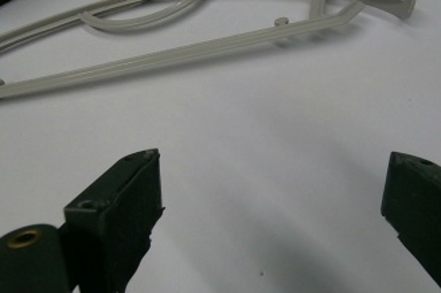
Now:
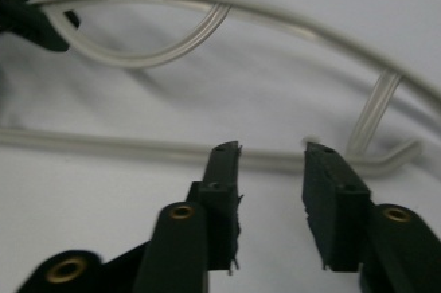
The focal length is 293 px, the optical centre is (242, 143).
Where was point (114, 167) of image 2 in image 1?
[133, 88]
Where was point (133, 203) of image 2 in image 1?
[151, 114]
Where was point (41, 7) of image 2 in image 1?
moved
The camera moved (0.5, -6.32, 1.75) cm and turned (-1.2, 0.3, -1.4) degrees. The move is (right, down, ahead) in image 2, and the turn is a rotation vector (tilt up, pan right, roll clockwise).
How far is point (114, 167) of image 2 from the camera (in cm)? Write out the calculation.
Same point in image 1: (133, 88)
Lens distortion: small
With the camera's turn undone = (133, 88) rotated by (1.2, -0.3, 1.4) degrees = (132, 79)
Parallax in y = 79 − 167 = -88 px
Pixels from centre = 79 − 143 = -64 px
Depth = (focal length × move down − pixels from centre × move ahead) ÷ parallax = (293 × (-6.32) − (-64) × 1.75) ÷ (-88) = (-1851.76 − (-112)) ÷ (-88) = -1739.76 ÷ (-88) = 19.8 cm
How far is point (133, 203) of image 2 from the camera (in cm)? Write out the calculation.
Same point in image 1: (151, 114)
Lens distortion: small
With the camera's turn undone = (151, 114) rotated by (1.2, -0.3, 1.4) degrees = (150, 105)
Parallax in y = 105 − 203 = -98 px
Pixels from centre = 105 − 143 = -38 px
Depth = (focal length × move down − pixels from centre × move ahead) ÷ parallax = (293 × (-6.32) − (-38) × 1.75) ÷ (-98) = (-1851.76 − (-66.5)) ÷ (-98) = -1785.26 ÷ (-98) = 18.2 cm
